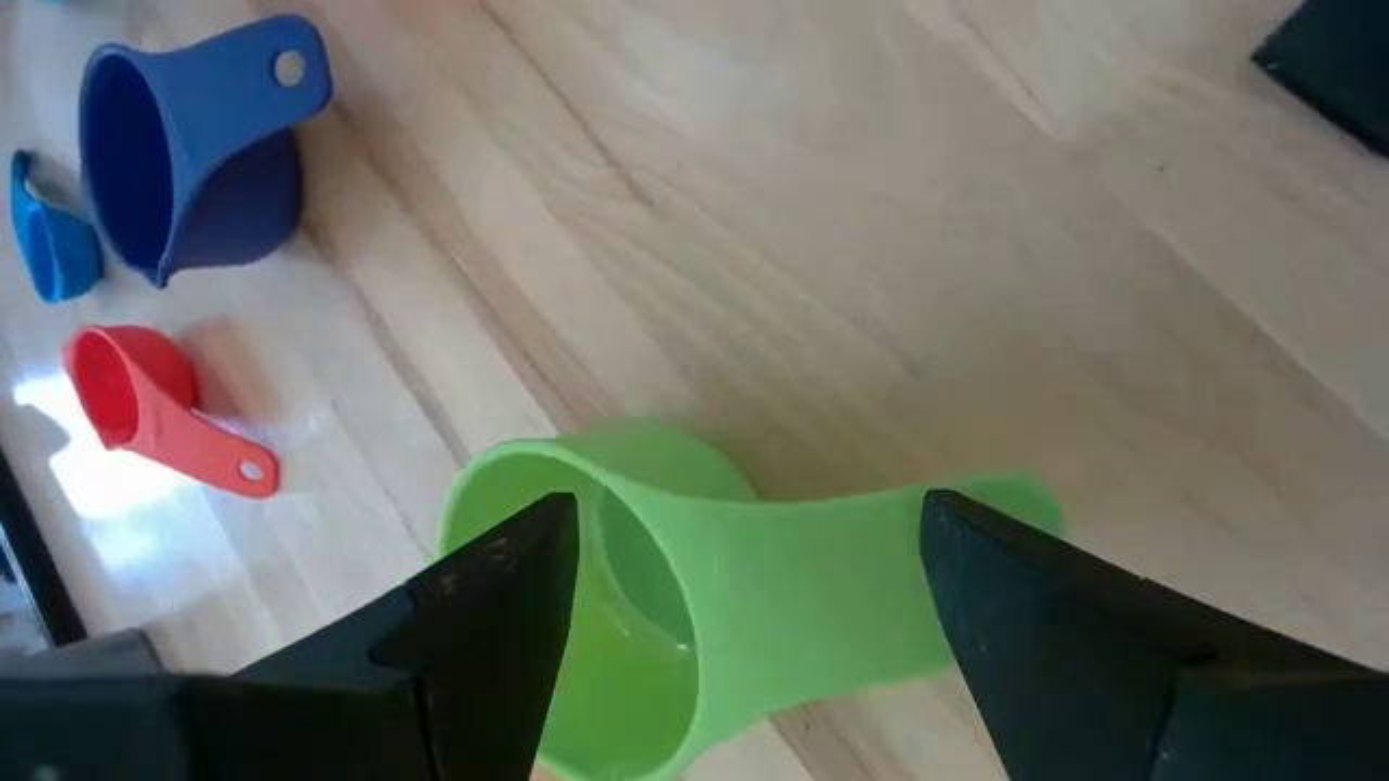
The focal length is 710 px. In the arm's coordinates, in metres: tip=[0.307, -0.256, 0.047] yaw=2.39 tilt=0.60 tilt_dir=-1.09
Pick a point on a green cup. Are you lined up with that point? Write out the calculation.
Green cup: at (754, 610)
Where the gripper would land, going straight down: (888, 446)
Error right in the picture ≈ -0.010 m
Error up in the picture ≈ -0.023 m
Picture right, in the arm's axes = (cos(yaw), sin(yaw)) = (cos(2.39), sin(2.39)) = (-0.731, 0.683)
Picture up, in the arm's axes = (-sin(yaw), cos(yaw)) = (-0.683, -0.731)
Move = error right × picture right + error up × picture up = -0.010 × (-0.731, 0.683) + (-0.023) × (-0.683, -0.731) = (0.023, 0.010) m
New position = tip + move = (0.307, -0.256) + (0.023, 0.010) = (0.330, -0.246) m
Length of the move = √(0.023² + 0.010²) = 0.025 m
Lined up (within 0.02 m)? 0.025 ≥ 0.02, so no
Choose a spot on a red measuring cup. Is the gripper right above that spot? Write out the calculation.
Red measuring cup: at (133, 376)
Where the gripper would land, going straight down: (888, 446)
Error right in the picture ≈ -0.351 m
Error up in the picture ≈ -0.004 m
Picture right, in the arm's axes = (cos(yaw), sin(yaw)) = (cos(2.39), sin(2.39)) = (-0.731, 0.683)
Picture up, in the arm's axes = (-sin(yaw), cos(yaw)) = (-0.683, -0.731)
Move = error right × picture right + error up × picture up = -0.351 × (-0.731, 0.683) + (-0.004) × (-0.683, -0.731) = (0.259, -0.237) m
New position = tip + move = (0.307, -0.256) + (0.259, -0.237) = (0.566, -0.493) m
Length of the move = √(0.259² + (-0.237)²) = 0.351 m
Lined up (within 0.02 m)? 0.351 ≥ 0.02, so no
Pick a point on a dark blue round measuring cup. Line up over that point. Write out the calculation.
Dark blue round measuring cup: at (196, 109)
Where the gripper would land, going straight down: (888, 446)
Error right in the picture ≈ -0.203 m
Error up in the picture ≈ 0.092 m
Picture right, in the arm's axes = (cos(yaw), sin(yaw)) = (cos(2.39), sin(2.39)) = (-0.731, 0.683)
Picture up, in the arm's axes = (-sin(yaw), cos(yaw)) = (-0.683, -0.731)
Move = error right × picture right + error up × picture up = -0.203 × (-0.731, 0.683) + 0.092 × (-0.683, -0.731) = (0.086, -0.206) m
New position = tip + move = (0.307, -0.256) + (0.086, -0.206) = (0.393, -0.462) m
Length of the move = √(0.086² + (-0.206)²) = 0.223 m
Lined up before moving (within 0.02 m)? 0.223 ≥ 0.02, so no
